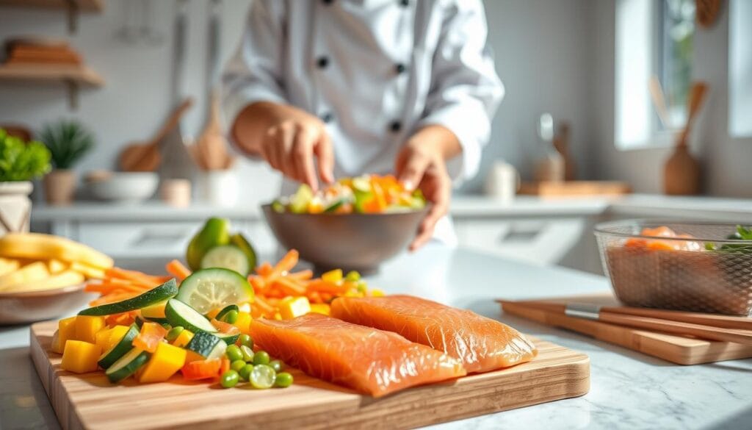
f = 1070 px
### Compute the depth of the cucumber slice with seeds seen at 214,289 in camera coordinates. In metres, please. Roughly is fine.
~0.95 m

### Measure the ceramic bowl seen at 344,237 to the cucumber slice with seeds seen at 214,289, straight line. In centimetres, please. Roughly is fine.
~34 cm

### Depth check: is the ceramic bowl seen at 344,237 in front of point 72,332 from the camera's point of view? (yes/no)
no

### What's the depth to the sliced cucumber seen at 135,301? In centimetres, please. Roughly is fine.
~89 cm

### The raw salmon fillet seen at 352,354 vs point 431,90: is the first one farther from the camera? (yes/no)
no

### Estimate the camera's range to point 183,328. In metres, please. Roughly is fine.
~0.85 m

